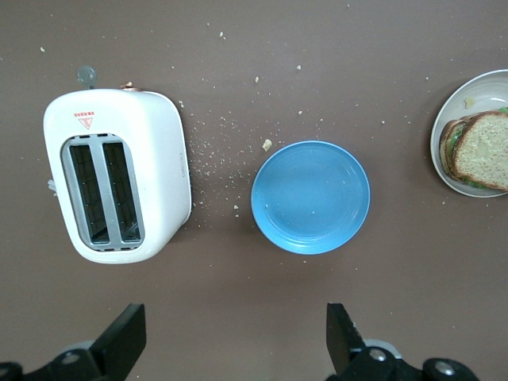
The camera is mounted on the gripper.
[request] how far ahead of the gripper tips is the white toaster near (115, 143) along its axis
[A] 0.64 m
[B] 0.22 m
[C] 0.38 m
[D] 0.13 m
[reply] B
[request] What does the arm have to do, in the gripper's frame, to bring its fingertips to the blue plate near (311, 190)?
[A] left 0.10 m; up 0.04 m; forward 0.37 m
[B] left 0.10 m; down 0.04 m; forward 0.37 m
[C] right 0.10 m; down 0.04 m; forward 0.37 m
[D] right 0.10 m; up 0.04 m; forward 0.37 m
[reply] D
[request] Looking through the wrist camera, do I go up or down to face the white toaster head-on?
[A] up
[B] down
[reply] A
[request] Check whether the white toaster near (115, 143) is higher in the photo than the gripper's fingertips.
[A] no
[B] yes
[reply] B
